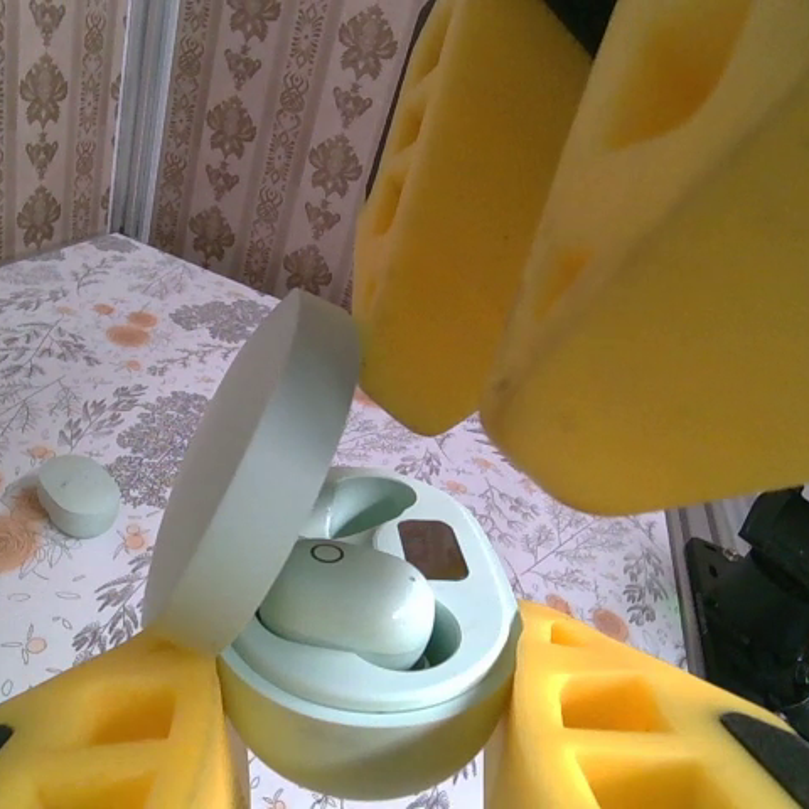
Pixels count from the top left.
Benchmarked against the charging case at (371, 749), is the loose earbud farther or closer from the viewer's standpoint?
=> farther
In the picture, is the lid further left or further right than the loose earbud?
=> right
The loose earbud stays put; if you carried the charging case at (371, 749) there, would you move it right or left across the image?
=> left
